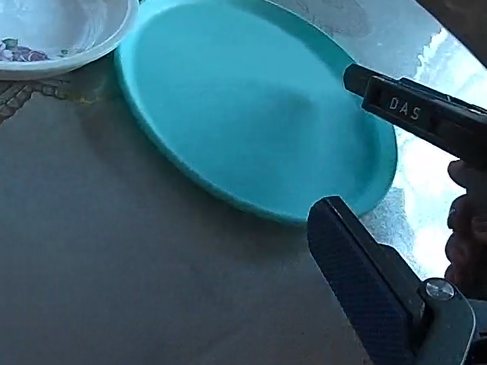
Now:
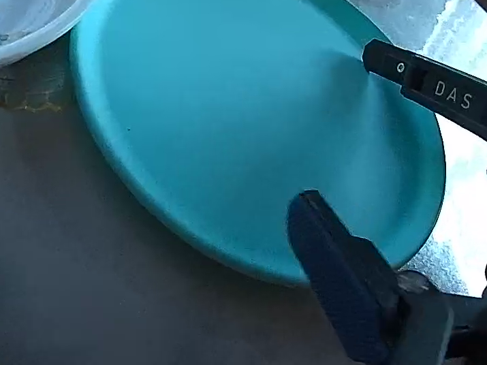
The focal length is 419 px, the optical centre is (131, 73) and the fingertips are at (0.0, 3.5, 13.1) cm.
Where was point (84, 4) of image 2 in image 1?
[123, 31]
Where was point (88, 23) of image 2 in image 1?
[126, 45]
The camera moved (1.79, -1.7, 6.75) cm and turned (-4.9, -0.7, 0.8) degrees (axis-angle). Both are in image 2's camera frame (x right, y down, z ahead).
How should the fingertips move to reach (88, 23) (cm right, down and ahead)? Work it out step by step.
Match in image 1: (126, 45)
Lens distortion: small
Corrected for the turn = (126, 45) rotated by (4.9, 0.7, -0.8) degrees = (130, 9)
Shift in x = 130 - 88 = 42 px
Pixels from centre = 130 - 131 = -1 px
Depth = (focal length × move right - pixels from centre × move ahead) / shift = (419 × 1.79 - (-1) × 6.75) / 42 = (750.01 - (-6.75)) / 42 = 756.76 / 42 = 18.0 cm
Right of the camera = (x - centre x) × depth / focal length = (88 - 131) × 18.0 / 419 = -1.8 cm
Down from the camera = (y - centre y) × depth / focal length = (23 - 73) × 18.0 / 419 = -2.1 cm
Offset = (right, down, depth) - fingertips = (-1.8, -2.1, 18.0) - (0.0, 3.5, 13.1) = (-1.8, -5.6, 4.9) cm
Is that point where the fingertips would close? no
